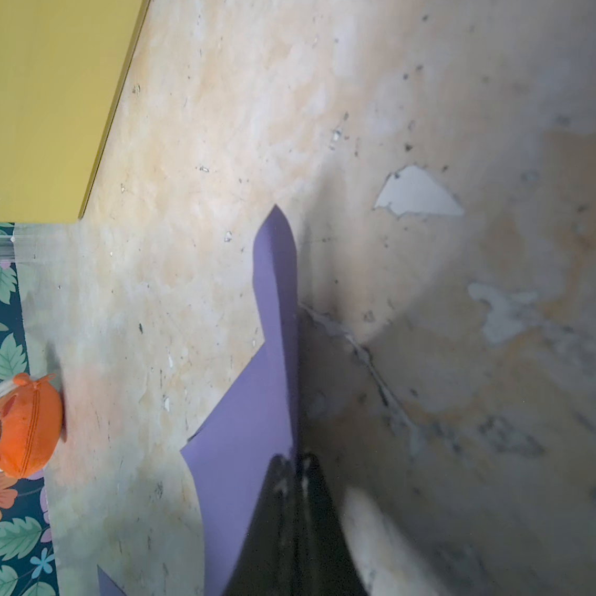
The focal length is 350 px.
Input: From the tips of the fingers, how far forward along the approach axis is the paper at x=250, y=429?
Output: ~0.028 metres
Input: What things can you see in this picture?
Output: Folded purple paper, a yellow panel, an orange object, leaf-and-flower patterned fabric, a worn wall and dark gripper tips.
Input: How far left or right should I steer the arm to line up with the paper at x=250, y=429?
Output: left 0.013 metres
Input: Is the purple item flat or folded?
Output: It is folded, with a crease running along it.
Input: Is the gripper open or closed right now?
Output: It looks closed, with its dark tips together.
